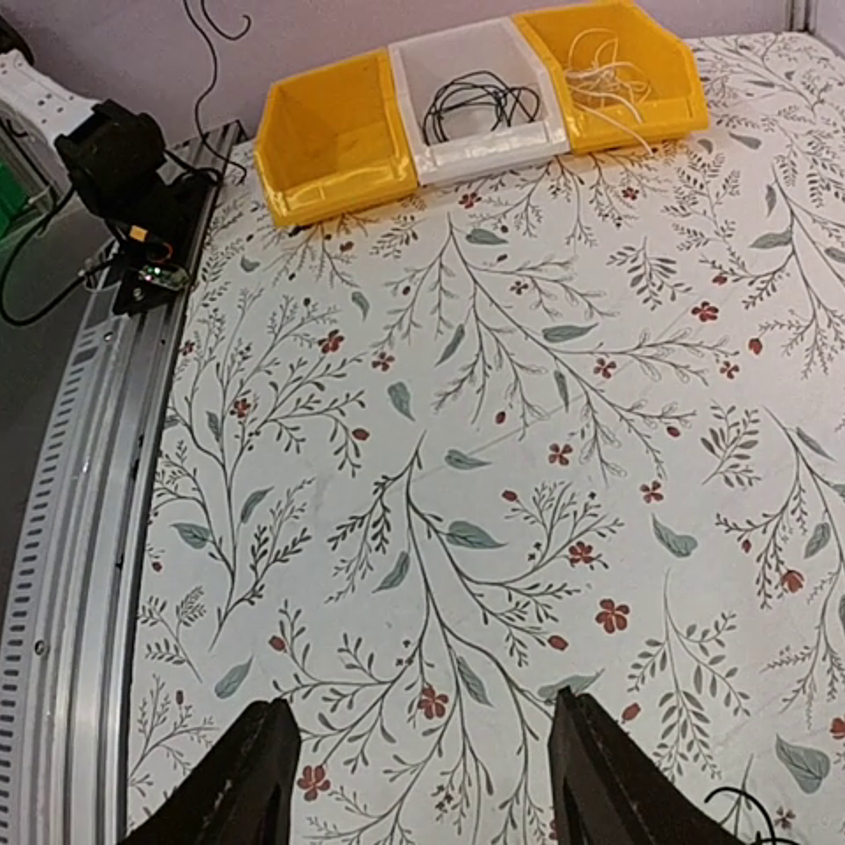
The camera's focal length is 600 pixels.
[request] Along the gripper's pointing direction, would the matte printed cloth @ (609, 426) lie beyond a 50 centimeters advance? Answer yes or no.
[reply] no
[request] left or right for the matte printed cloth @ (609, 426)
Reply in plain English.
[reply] Measured against the claw, the matte printed cloth @ (609, 426) lies right.
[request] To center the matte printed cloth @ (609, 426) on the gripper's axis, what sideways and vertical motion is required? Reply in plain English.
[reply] The in-plane displacement from the gripper axis to the matte printed cloth @ (609, 426) amounts to 11.0 centimeters right and 5.3 centimeters down.
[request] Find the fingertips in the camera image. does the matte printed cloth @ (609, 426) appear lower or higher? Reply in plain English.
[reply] The matte printed cloth @ (609, 426) is higher in the camera image.
